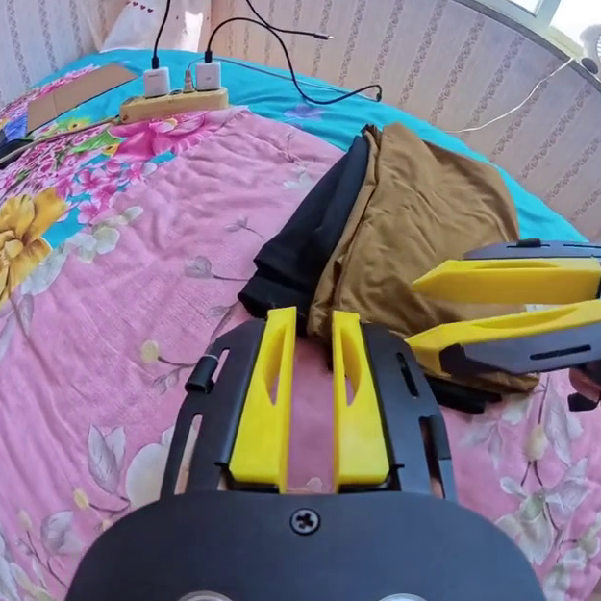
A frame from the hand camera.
Which is farther from the spot the photo was taken from, point 358,453 or point 165,518?

point 358,453

Which is farther from the spot the photo was taken from, point 143,374 or point 436,137?

point 436,137

Which is farther from the spot the photo was taken from, point 450,179 or point 416,123?

point 416,123

Can you tell how far point 441,103 is from the camera, in cm? No need to be exact. Digits only.

74

